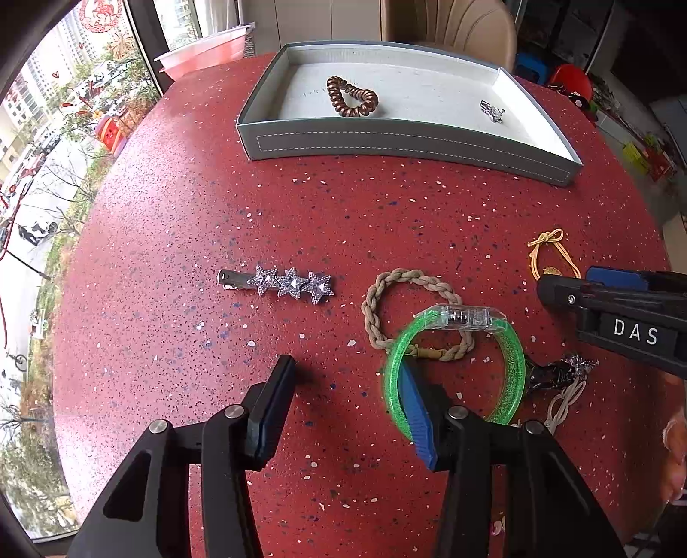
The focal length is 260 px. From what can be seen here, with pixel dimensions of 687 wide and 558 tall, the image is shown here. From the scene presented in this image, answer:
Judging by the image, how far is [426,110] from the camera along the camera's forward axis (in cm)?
19.6

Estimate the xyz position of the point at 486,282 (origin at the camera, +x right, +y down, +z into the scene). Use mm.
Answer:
(84, -7, 142)

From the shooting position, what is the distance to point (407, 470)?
0.108 m

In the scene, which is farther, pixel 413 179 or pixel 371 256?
pixel 413 179

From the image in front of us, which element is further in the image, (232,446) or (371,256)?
(371,256)

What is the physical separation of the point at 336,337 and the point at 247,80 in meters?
0.327

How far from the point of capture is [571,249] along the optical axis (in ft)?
0.503

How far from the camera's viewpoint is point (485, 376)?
0.407ft

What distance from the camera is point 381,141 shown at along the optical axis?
16.1cm

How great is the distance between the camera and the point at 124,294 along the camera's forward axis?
0.451ft

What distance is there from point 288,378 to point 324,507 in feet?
0.244

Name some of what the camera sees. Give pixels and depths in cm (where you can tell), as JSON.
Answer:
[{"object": "star hair clip", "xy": [283, 280], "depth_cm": 13.2}, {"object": "beige braided bracelet", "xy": [403, 274]}, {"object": "grey tray", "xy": [386, 142], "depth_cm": 16.2}, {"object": "green glitter bangle", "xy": [515, 356]}]

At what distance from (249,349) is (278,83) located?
26.3 centimetres

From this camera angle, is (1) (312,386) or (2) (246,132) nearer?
(1) (312,386)

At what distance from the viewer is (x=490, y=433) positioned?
0.219ft

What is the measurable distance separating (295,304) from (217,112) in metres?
0.237

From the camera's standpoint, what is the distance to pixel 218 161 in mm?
177

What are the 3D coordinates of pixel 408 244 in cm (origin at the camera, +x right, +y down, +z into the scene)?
(3.7, -2.9, 15.0)
